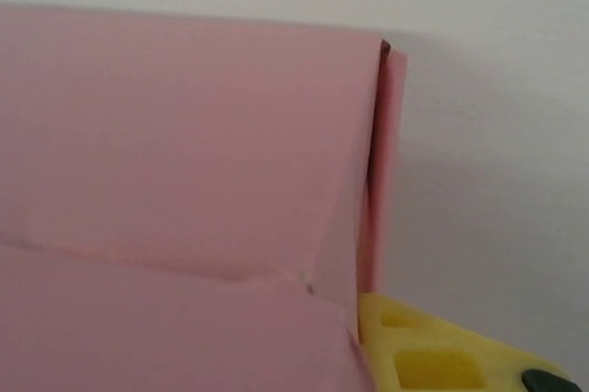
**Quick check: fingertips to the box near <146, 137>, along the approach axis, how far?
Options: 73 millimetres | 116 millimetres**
73 millimetres

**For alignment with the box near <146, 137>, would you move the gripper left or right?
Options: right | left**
left

